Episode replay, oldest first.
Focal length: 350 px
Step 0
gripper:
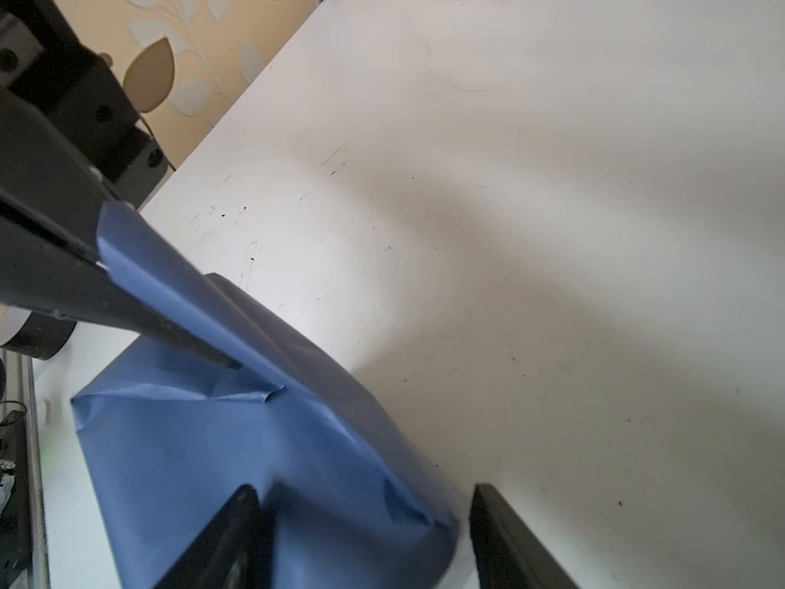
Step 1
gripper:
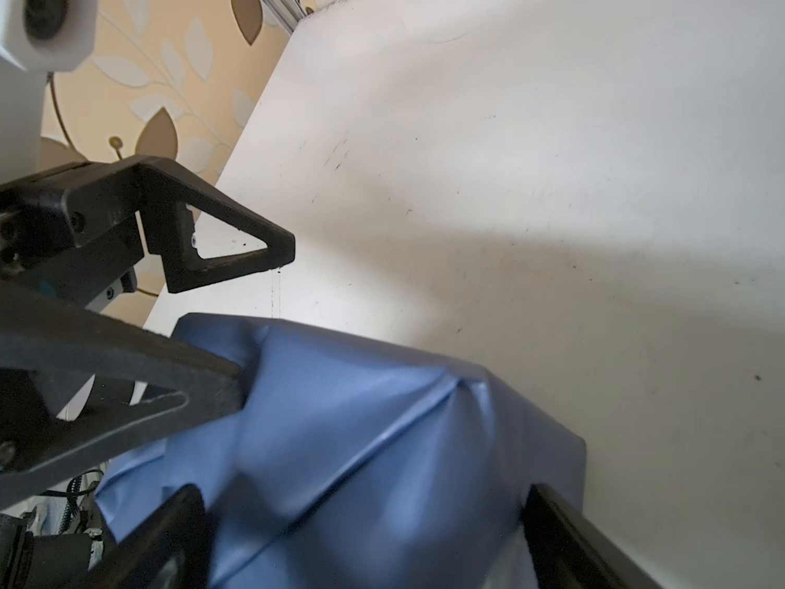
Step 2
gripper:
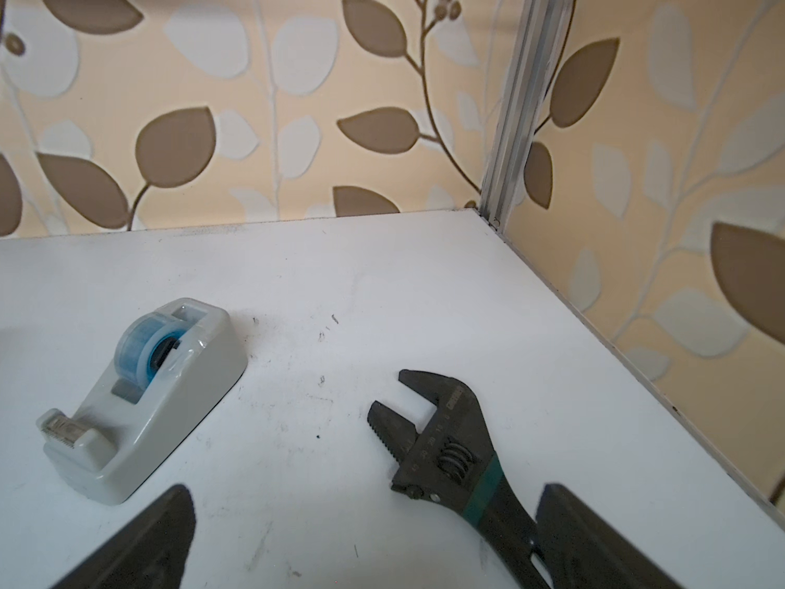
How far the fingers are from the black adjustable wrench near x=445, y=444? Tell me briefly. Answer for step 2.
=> The fingertips are 5.2 inches from the black adjustable wrench near x=445, y=444.
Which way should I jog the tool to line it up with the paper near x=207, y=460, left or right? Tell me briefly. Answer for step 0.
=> Should be left.
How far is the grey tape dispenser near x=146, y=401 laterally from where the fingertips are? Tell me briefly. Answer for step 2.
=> Probably 5.0 inches left.
